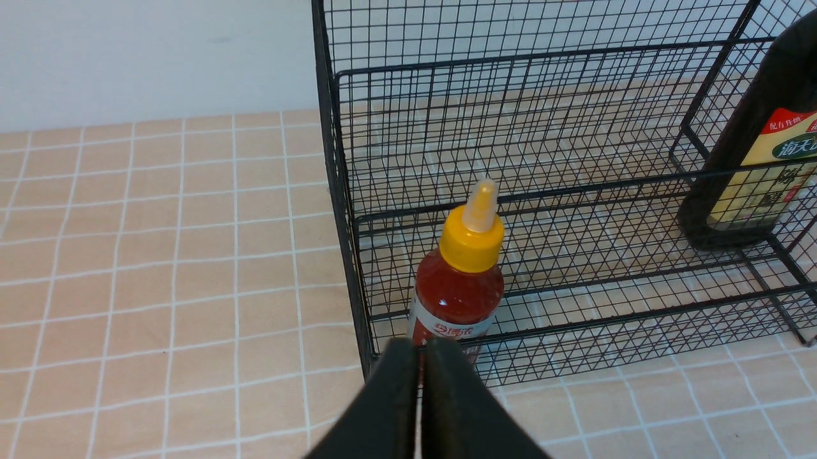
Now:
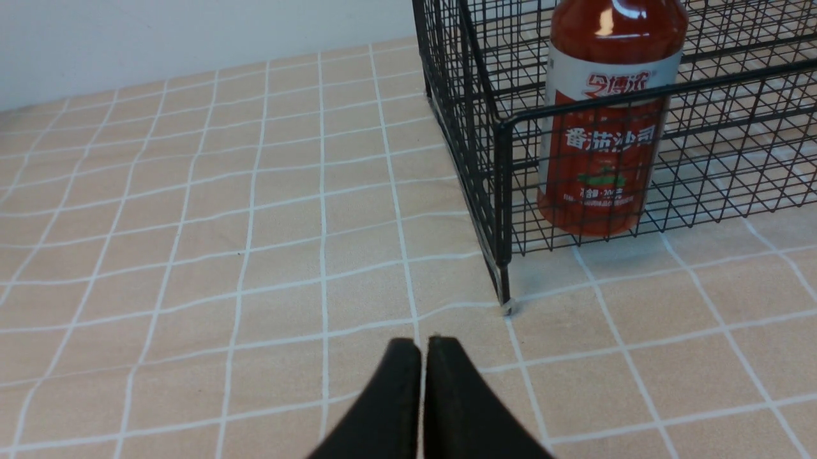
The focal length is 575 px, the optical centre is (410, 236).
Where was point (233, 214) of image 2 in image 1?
[157, 308]
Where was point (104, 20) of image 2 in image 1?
[20, 77]
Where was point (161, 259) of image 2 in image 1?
[94, 354]
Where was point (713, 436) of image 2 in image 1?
out of view
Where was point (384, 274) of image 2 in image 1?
[286, 383]
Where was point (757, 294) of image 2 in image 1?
[544, 418]
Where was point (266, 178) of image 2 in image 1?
[186, 268]
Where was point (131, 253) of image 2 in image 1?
[66, 344]
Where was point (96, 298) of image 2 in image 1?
[40, 392]
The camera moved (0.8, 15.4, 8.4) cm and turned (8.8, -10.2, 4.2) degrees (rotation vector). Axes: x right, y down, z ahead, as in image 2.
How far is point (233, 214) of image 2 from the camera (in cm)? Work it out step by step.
In image 1: (157, 308)
Lens distortion: small
Corrected for the turn = (157, 308) rotated by (-8.8, 10.2, -4.2) degrees = (274, 408)
Disparity in y = 408 - 214 = 194 px
Pixels from centre = 408 - 236 = 172 px
Depth = (focal length * move down - pixels from centre * move ahead) / disparity = (575 * 15.4 - 172 * 8.4) / 194 = (8855 - 1444.8) / 194 = 7410.2 / 194 = 38.2 cm
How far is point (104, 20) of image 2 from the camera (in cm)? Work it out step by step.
In image 1: (20, 77)
Lens distortion: small
Corrected for the turn = (20, 77) rotated by (-8.8, 10.2, -4.2) degrees = (156, 201)
Disparity in y = 201 - 20 = 181 px
Pixels from centre = 201 - 236 = -35 px
Depth = (focal length * move down - pixels from centre * move ahead) / disparity = (575 * 15.4 - (-35) * 8.4) / 181 = (8855 - (-294)) / 181 = 9149 / 181 = 50.5 cm
